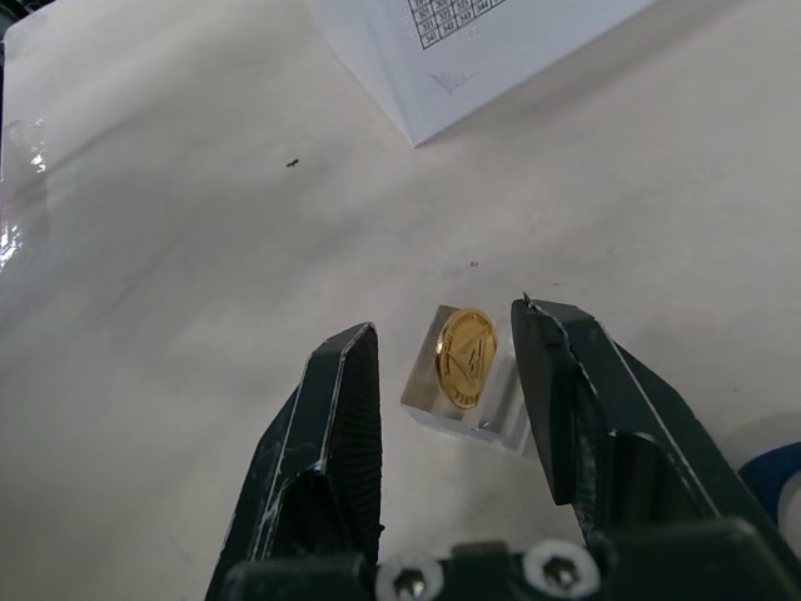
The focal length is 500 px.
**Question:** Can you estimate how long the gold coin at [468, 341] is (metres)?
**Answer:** Approximately 0.020 metres

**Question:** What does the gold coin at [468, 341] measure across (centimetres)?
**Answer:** Approximately 1.3 centimetres

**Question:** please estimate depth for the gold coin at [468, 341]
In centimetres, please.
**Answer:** Approximately 11.0 centimetres

